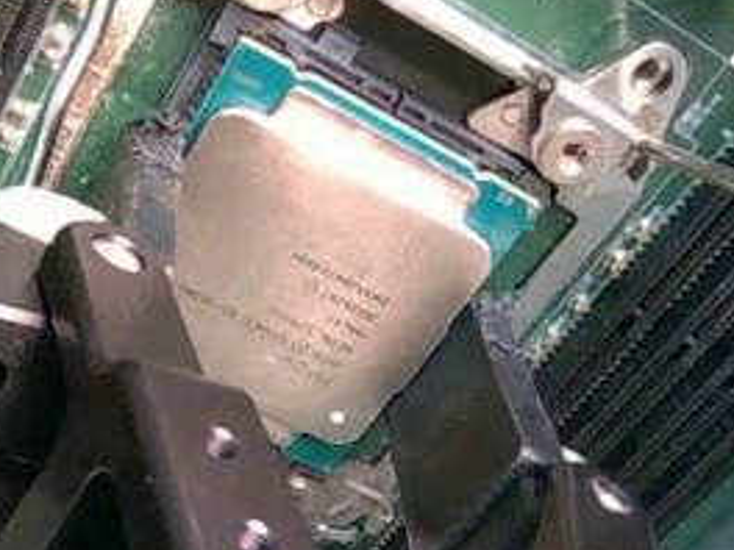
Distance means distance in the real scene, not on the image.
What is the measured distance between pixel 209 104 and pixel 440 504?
0.189ft

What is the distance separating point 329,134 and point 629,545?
62 millimetres

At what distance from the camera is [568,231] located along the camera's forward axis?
0.160 meters

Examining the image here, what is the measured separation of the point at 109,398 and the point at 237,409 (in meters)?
0.010

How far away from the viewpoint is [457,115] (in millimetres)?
149

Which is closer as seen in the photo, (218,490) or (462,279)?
(218,490)

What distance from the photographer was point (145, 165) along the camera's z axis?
0.438ft

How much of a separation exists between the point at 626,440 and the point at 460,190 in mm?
57

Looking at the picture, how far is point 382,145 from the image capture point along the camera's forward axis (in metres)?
0.145

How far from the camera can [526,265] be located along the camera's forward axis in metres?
0.163

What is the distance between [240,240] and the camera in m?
0.145

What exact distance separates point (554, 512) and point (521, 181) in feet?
0.172

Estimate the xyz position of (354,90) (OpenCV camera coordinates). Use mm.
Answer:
(-2, -24, 144)

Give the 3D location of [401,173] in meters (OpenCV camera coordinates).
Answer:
(0.004, -0.013, 0.145)

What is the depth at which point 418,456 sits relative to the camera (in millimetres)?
144

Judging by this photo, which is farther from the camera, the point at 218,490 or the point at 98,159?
the point at 98,159

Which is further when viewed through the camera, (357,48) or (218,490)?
(357,48)

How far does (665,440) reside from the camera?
0.591 feet

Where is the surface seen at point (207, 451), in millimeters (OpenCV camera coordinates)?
(-12, 13, 81)

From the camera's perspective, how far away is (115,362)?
3.45 inches

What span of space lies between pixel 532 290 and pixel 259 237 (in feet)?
0.142
